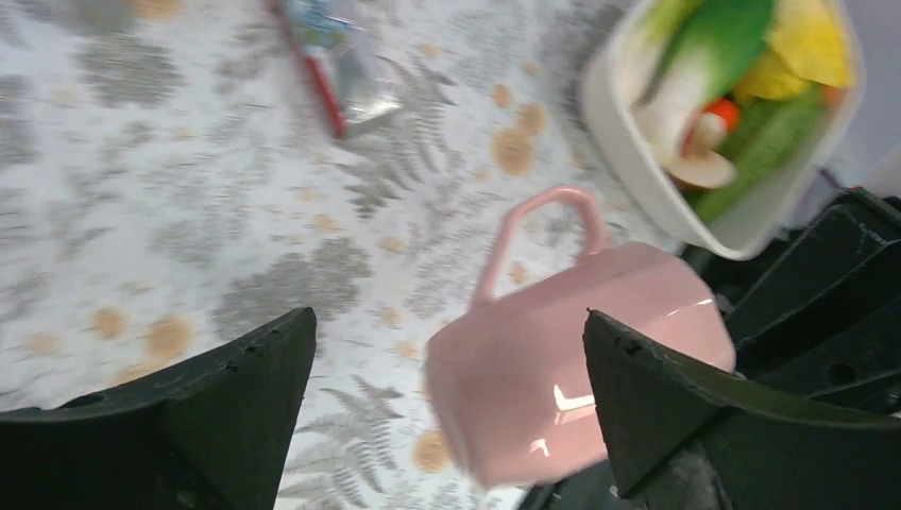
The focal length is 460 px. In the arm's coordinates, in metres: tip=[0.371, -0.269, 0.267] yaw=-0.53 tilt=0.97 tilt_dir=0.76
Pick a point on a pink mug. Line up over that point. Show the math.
Pink mug: at (508, 385)
Spot straight below the gripper: (335, 294)
Gap right in the picture: about 0.030 m
Gap up in the picture: about -0.027 m
Picture right, in the arm's axes = (cos(yaw), sin(yaw)) = (cos(-0.53), sin(-0.53)) = (0.863, -0.506)
Picture up, in the arm's axes = (-sin(yaw), cos(yaw)) = (0.506, 0.863)
Move = gap right * picture right + gap up * picture up = 0.030 * (0.863, -0.506) + (-0.027) * (0.506, 0.863) = (0.012, -0.038) m
Target = tip + move = (0.371, -0.269) + (0.012, -0.038) = (0.383, -0.307) m
Length of the move = sqrt(0.012^2 + (-0.038)^2) = 0.040 m
Lined up already (within 0.02 m)? 0.040 >= 0.02, so no
